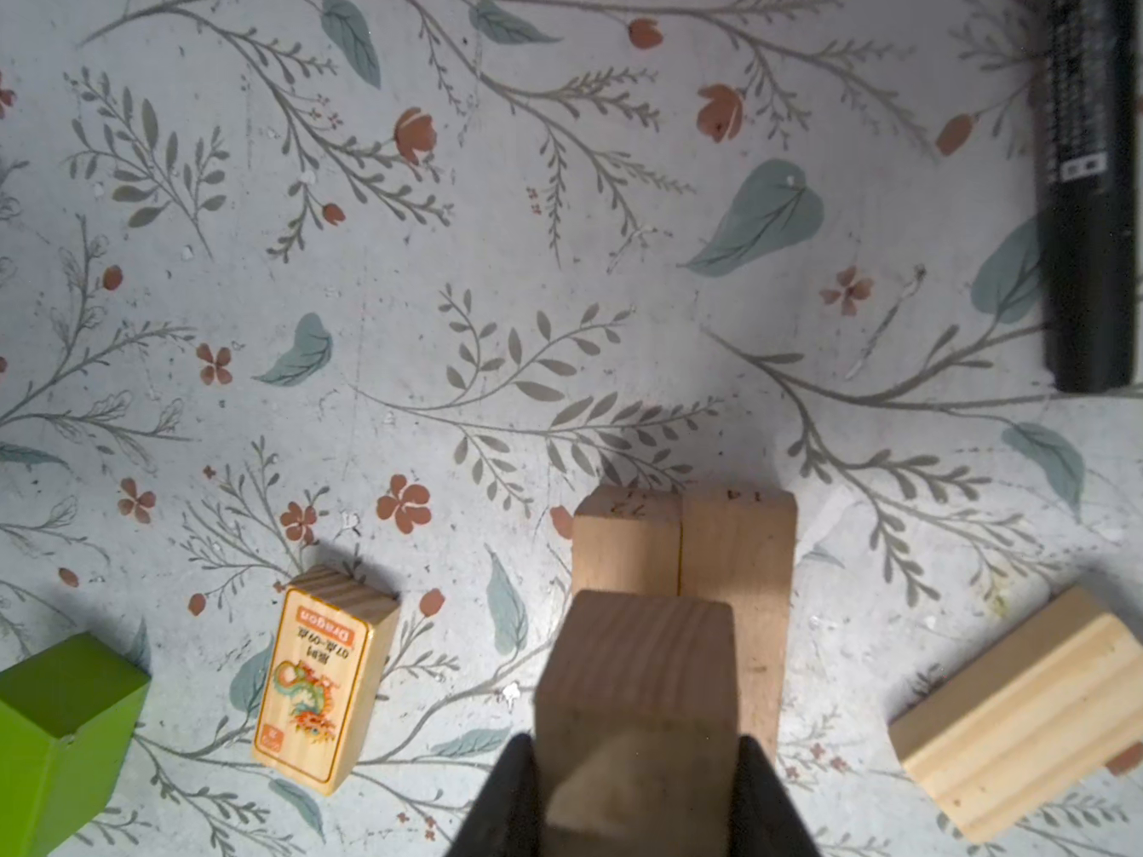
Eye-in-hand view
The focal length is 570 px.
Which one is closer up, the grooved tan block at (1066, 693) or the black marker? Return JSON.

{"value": "black marker"}

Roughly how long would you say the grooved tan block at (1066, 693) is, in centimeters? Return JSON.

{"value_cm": 5.9}

